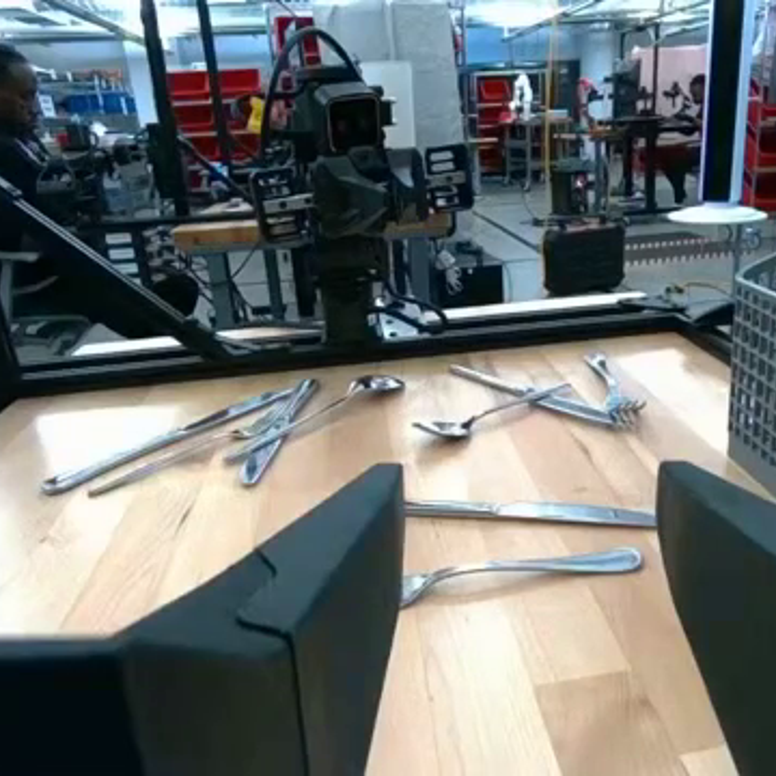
Regarding the picture, is the small shiny spoon located at (447, 430) down or up from the fork located at (624, 559)?
Answer:
up
Relative to the small shiny spoon located at (447, 430), which way is the fork located at (624, 559) in the photo: right or left?
Answer:
right
Would the fingertips move past the fork located at (624, 559) with the gripper advancing 10 cm? Yes or no?
Answer:
no
